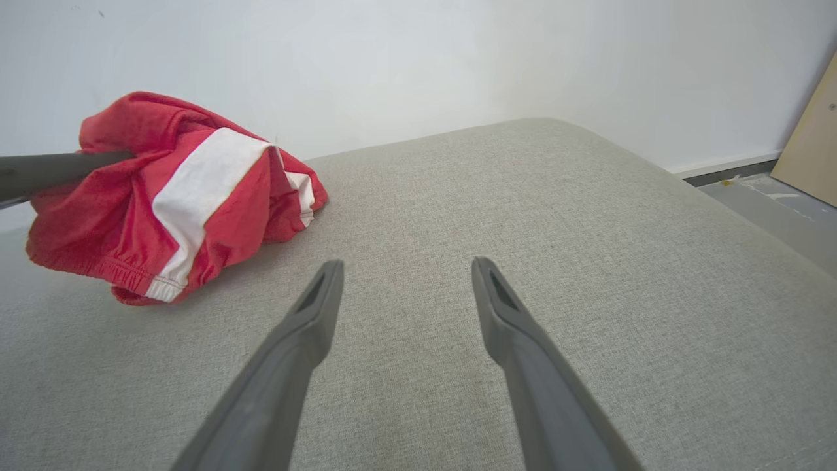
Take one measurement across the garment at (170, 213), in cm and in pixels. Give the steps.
Real span ≈ 15.8 cm
Edges: (123, 302), (223, 118)
Apparent span = sqrt((223 - 123)^2 + (302 - 118)^2) = 209 px
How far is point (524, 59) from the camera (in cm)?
58.8
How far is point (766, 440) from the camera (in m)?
0.157
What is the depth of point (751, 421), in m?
0.163
